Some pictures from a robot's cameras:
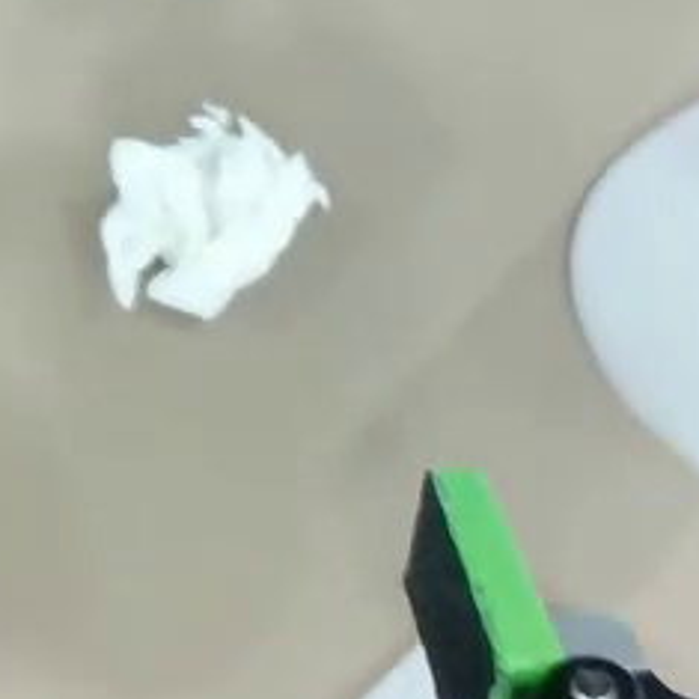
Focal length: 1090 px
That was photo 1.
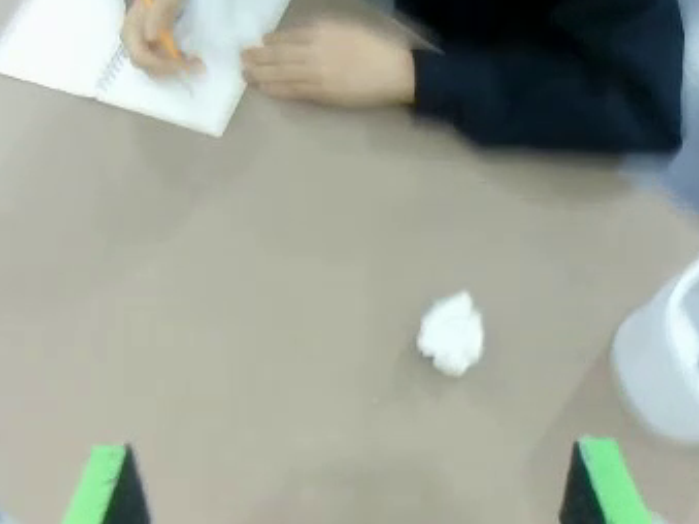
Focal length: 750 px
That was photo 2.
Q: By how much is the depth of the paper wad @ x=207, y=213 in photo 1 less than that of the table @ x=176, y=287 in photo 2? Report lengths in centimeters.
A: 26.2 cm
